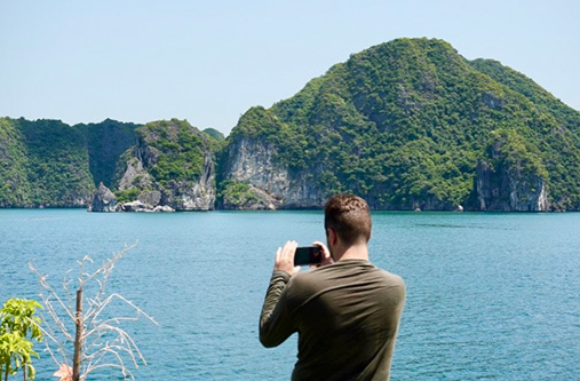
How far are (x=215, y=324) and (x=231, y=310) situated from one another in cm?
286

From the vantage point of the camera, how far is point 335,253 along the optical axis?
2737 millimetres

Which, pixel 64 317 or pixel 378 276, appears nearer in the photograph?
pixel 378 276

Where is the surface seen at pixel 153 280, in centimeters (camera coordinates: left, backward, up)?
(696, -3783, -463)

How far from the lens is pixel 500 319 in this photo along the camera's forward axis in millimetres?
26543

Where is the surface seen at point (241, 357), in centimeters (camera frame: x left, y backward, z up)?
(130, -2014, -455)

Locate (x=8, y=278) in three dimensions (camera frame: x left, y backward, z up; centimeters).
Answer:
(1415, -3736, -443)

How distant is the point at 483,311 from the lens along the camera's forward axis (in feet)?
92.3

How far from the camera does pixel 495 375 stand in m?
18.5

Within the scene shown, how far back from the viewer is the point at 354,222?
8.86 ft

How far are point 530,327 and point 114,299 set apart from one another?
1682cm

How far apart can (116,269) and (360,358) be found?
4341 centimetres

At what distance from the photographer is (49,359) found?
66.1ft

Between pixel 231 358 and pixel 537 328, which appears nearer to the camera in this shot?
pixel 231 358

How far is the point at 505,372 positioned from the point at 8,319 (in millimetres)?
15786

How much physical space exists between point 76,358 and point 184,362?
1417 centimetres

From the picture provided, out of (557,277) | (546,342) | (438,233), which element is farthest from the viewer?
(438,233)

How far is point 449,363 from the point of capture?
19.6m

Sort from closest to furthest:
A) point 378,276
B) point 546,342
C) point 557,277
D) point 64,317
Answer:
point 378,276 → point 546,342 → point 64,317 → point 557,277

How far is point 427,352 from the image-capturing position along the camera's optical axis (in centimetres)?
2086

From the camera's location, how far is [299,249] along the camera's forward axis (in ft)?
9.27

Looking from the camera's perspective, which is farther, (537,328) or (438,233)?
(438,233)

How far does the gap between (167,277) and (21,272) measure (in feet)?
26.5
